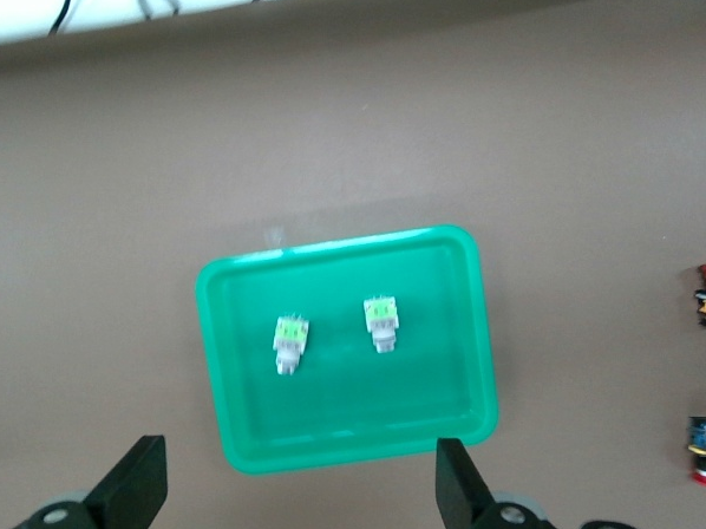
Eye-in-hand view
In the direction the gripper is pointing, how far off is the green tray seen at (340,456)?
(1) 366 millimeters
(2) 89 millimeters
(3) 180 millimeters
1
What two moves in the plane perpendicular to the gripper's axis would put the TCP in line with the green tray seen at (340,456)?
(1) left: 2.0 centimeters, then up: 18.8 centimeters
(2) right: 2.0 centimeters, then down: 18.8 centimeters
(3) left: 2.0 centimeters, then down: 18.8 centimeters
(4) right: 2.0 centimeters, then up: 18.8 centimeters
2
